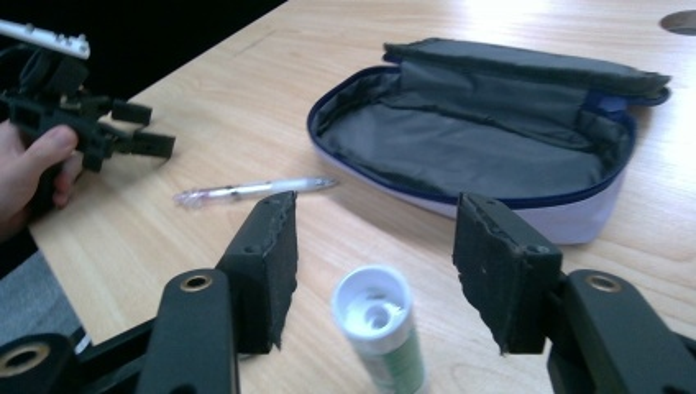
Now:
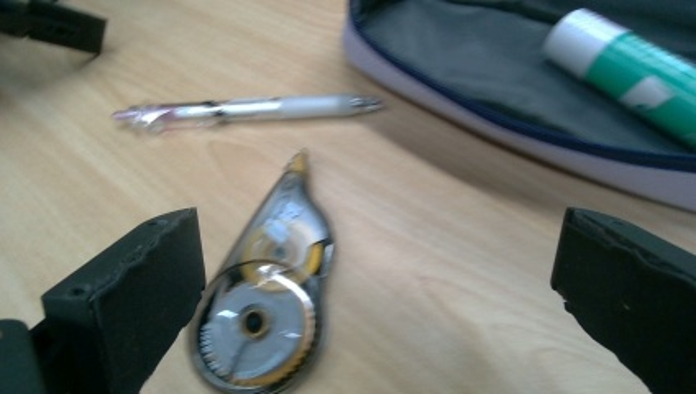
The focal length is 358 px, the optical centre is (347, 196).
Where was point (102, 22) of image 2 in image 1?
[173, 139]
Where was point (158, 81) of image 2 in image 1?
[202, 174]
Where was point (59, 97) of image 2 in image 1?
[144, 188]
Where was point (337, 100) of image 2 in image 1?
[306, 181]
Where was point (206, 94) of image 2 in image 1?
[229, 181]
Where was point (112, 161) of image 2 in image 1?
[170, 226]
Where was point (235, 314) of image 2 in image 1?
hidden
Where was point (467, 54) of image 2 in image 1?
[394, 144]
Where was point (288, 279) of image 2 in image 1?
hidden
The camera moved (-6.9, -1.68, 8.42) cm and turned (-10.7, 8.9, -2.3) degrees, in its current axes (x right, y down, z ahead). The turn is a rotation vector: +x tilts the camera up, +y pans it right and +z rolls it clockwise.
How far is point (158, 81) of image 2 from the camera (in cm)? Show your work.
Same point in image 1: (202, 174)
Lens distortion: small
With the camera's turn undone = (202, 174) rotated by (10.7, -8.9, 2.3) degrees = (129, 93)
Parallax in x = 129 − 158 = -29 px
Pixels from centre = 129 − 347 = -218 px
Depth = (focal length × move right − pixels from centre × move ahead) ÷ parallax = (358 × (-6.9) − (-218) × 8.42) ÷ (-29) = (-2470.2 − (-1835.56)) ÷ (-29) = -634.64 ÷ (-29) = 21.9 cm
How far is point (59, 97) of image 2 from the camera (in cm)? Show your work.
Same point in image 1: (144, 188)
Lens distortion: small
With the camera's turn undone = (144, 188) rotated by (10.7, -8.9, 2.3) degrees = (58, 104)
Parallax in y = 104 − 97 = 7 px, too small to triangulate
Depth by eye ≈ 21.9 cm
